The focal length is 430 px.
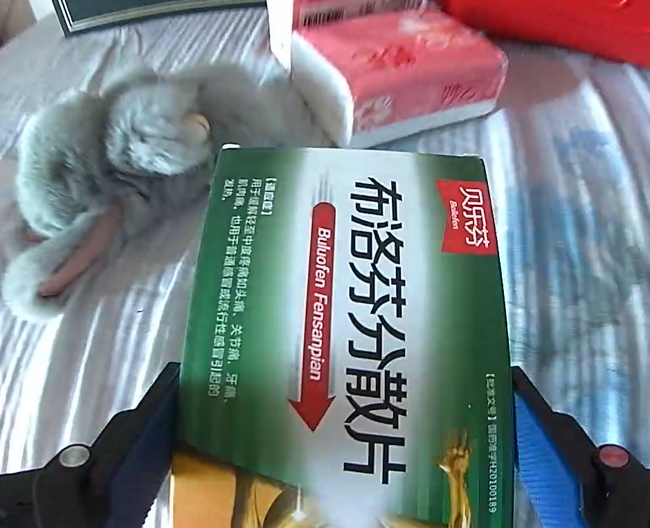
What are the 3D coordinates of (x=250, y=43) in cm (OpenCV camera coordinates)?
(-6.5, -18.8, 32.6)

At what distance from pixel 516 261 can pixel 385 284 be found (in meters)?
0.137

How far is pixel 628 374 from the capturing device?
0.177 meters

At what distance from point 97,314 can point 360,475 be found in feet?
0.555

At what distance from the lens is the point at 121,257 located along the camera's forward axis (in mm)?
216

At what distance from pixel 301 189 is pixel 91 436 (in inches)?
5.96

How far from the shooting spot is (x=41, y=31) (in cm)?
39.1

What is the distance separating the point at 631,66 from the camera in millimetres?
333

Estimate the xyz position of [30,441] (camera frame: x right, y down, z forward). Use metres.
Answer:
(-0.147, 0.089, 0.161)

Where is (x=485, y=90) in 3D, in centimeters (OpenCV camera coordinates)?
(10.6, -11.6, 25.3)

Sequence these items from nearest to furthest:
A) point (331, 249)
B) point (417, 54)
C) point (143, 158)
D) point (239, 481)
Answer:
1. point (239, 481)
2. point (331, 249)
3. point (143, 158)
4. point (417, 54)

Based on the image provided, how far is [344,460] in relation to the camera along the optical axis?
90mm

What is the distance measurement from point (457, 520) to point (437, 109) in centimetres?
23.5

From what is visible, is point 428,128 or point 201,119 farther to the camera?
point 428,128

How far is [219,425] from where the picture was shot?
0.308 feet

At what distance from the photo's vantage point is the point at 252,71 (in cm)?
30.3

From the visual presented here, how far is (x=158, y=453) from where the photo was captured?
8.5 centimetres

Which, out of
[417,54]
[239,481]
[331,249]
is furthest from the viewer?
[417,54]

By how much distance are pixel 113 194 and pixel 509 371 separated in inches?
7.58

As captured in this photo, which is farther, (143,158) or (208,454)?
(143,158)

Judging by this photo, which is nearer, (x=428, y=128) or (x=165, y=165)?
(x=165, y=165)

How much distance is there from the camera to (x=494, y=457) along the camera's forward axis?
8.8 cm

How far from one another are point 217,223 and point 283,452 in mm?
64
